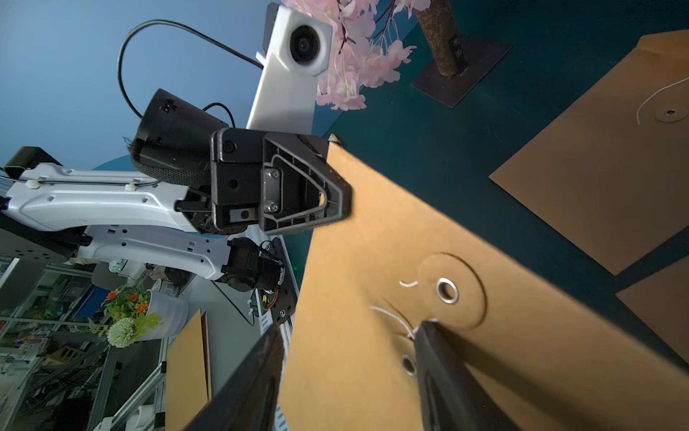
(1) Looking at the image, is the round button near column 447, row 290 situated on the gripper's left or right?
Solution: Right
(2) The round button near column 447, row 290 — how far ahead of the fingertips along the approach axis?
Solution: About 0.6 cm
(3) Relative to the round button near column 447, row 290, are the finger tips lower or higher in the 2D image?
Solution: Lower
